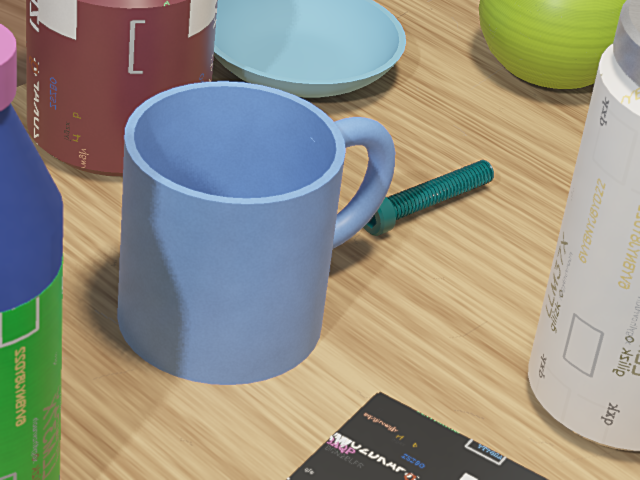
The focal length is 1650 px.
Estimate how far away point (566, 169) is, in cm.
68.5
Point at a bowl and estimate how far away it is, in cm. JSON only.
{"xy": [307, 43], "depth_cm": 73.8}
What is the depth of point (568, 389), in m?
0.540
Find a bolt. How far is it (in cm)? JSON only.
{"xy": [428, 195], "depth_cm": 64.0}
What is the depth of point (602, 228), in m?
0.504
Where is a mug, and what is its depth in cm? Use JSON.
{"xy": [236, 255], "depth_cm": 52.3}
